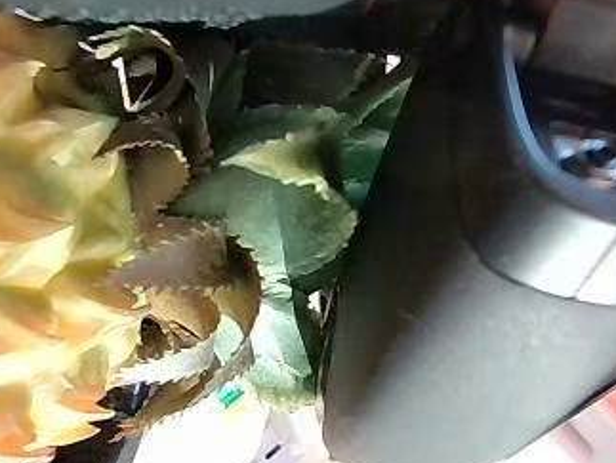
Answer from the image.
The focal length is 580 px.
Query: please estimate depth for the spot at column 418, row 345
I need it in centimetres.
Result: roughly 6.8 centimetres
Query: Estimate the distance between the camera and the spot at column 540, row 176. I need it in centimetres.
Result: roughly 4.9 centimetres
Query: What depth does the camera see the spot at column 416, row 256 at? I need it in centimetres.
Result: roughly 6.3 centimetres
Query: Give an estimate of the distance between the spot at column 576, row 256 and the spot at column 416, row 256. I need it in centimetres.
Result: roughly 1.6 centimetres
Query: Camera-to-spot at column 426, row 456 range? I need it in centimetres.
Result: roughly 8.1 centimetres
Query: How far is the spot at column 391, row 277 from me, looking through this camera? I need it in centimetres.
Result: roughly 6.7 centimetres
Query: Measure the spot at column 426, row 456 to the spot at column 391, row 277, straight line. I need it in centimetres.
Result: roughly 3.0 centimetres
